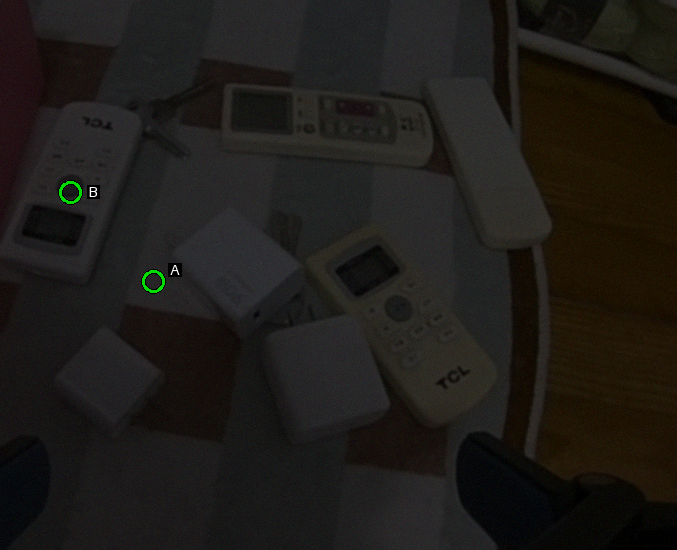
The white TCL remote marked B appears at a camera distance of 35.7 cm.
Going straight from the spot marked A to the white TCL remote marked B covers 7.0 cm.
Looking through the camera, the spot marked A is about 36.3 cm away.
